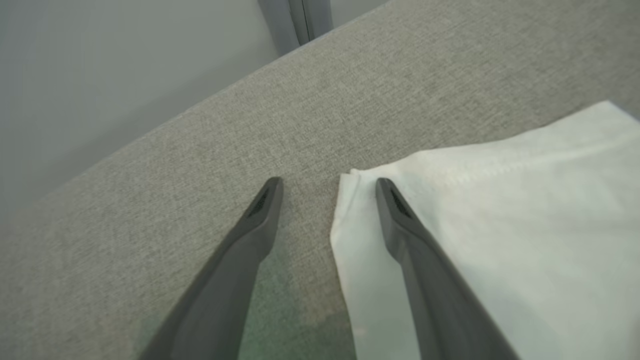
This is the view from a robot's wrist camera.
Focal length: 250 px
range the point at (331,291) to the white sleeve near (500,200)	73 millimeters
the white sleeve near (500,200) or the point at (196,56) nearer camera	The white sleeve near (500,200)
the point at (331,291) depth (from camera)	88 millimeters
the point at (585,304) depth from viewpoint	77 millimeters
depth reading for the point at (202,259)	99 millimeters
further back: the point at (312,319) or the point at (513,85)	The point at (513,85)
